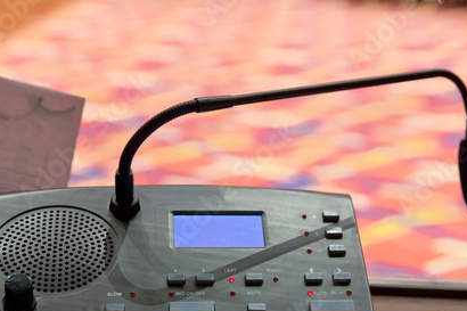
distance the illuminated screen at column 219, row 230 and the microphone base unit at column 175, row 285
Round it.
approx. 2 in
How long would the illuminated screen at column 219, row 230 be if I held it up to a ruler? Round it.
approx. 2 in
